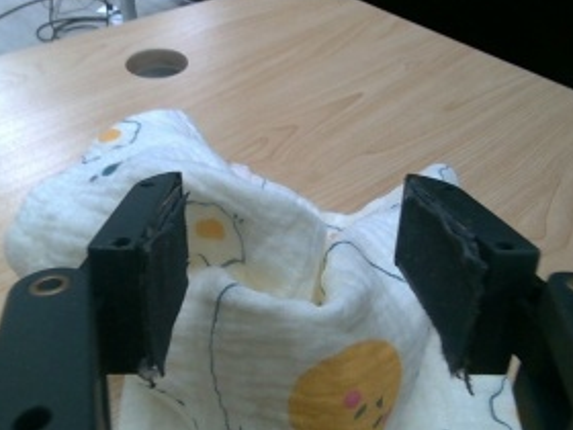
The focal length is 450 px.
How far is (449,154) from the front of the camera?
30.0 centimetres

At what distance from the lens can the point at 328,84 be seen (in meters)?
0.35

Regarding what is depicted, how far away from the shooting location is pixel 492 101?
0.36 metres

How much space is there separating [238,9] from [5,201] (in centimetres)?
31.0

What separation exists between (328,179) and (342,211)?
2.8cm

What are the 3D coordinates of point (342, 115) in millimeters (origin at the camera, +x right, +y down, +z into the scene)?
(40, -71, 322)

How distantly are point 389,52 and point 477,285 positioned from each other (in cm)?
36.5

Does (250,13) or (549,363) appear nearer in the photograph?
(549,363)

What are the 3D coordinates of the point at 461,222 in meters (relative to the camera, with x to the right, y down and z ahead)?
(0.034, 0.001, 0.088)

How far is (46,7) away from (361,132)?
2.04 m

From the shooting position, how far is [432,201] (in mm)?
97

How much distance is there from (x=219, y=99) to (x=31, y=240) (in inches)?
7.94

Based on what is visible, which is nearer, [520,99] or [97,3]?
[520,99]

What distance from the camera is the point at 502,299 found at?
80 mm

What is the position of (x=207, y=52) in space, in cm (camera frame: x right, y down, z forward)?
(-6.7, -13.8, 37.5)

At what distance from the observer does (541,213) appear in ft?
0.87

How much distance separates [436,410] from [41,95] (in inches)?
12.39

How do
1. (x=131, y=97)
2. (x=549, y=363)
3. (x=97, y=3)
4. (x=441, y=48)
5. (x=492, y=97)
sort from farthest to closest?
1. (x=97, y=3)
2. (x=441, y=48)
3. (x=492, y=97)
4. (x=131, y=97)
5. (x=549, y=363)

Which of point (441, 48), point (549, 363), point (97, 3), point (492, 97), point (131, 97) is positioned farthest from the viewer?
point (97, 3)

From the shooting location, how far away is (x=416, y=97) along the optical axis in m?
0.35

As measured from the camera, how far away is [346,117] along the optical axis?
0.32 metres

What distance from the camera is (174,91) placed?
0.33m

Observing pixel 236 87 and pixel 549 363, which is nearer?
pixel 549 363
